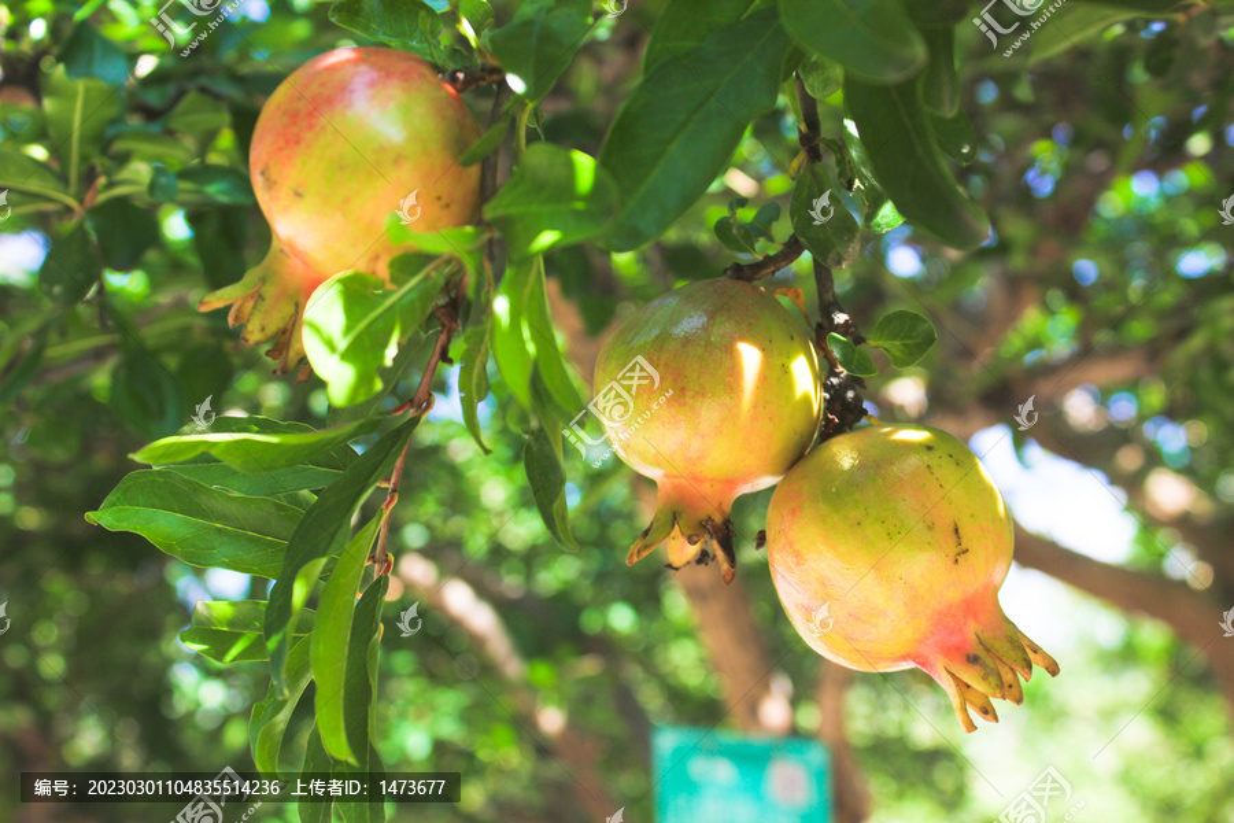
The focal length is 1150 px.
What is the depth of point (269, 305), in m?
0.38
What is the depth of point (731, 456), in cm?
35.7
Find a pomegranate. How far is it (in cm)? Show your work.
Pixel: (348, 180)
Opposite edges: (242, 339), (425, 62)
Apparent size = √((425 - 242)² + (339 - 62)²) = 332 px
True size ≈ 10.3 cm
Depth = focal length · true size / apparent size = 1150 · 10.3 / 332 = 35.7 cm
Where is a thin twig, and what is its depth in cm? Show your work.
Pixel: (830, 306)
Opposite edges: (800, 76), (843, 432)
Apparent size = √((843 - 800)² + (432 - 76)²) = 359 px
True size ≈ 12.4 cm
Depth = focal length · true size / apparent size = 1150 · 12.4 / 359 = 39.7 cm
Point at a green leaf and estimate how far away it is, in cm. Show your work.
Pixel: (325, 537)
Opposite edges: (270, 668), (418, 416)
Apparent size = √((418 - 270)² + (668 - 416)²) = 292 px
True size ≈ 8.4 cm
Depth = focal length · true size / apparent size = 1150 · 8.4 / 292 = 33.1 cm
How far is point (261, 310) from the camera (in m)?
0.38
